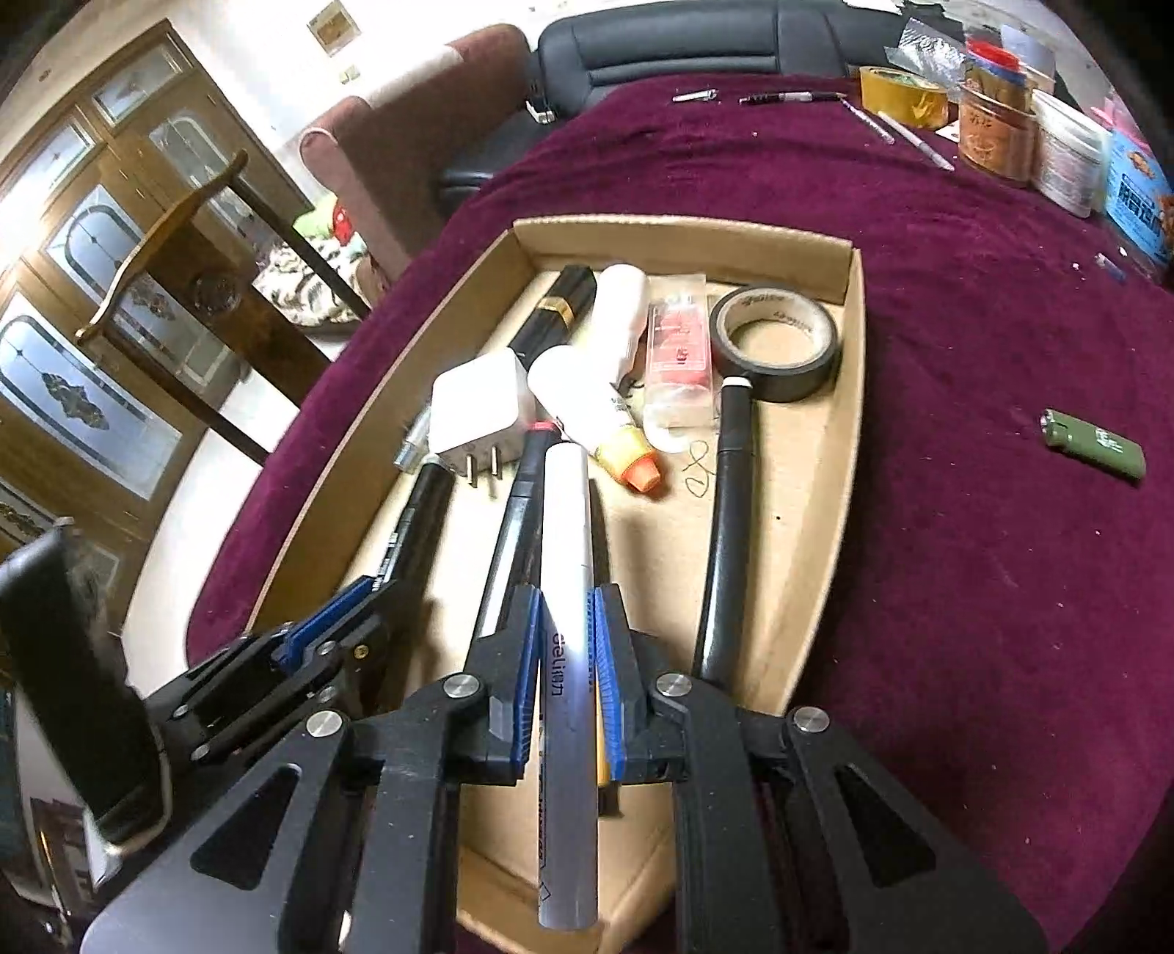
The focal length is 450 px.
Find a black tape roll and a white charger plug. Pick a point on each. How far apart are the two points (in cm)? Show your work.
Black tape roll: at (756, 303), depth ~ 18.4 cm
White charger plug: at (483, 402), depth ~ 19.6 cm
Gap in the image plane ~ 13.3 cm
Depth gap = 19.6 - 18.4 = 1.2 cm
Straight-line distance = sqrt(gap in the image plane**2 + depth gap**2) = sqrt(13.3**2 + 1.2**2) = 13.4 cm
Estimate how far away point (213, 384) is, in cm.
212.1
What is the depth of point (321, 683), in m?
0.12
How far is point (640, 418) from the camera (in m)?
0.19
